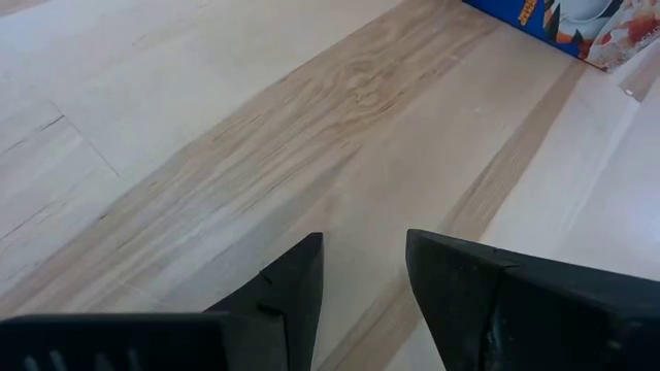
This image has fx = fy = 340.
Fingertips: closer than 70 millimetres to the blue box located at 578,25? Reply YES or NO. NO
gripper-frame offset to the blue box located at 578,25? right by 117 millimetres; up by 77 millimetres; forward by 95 millimetres
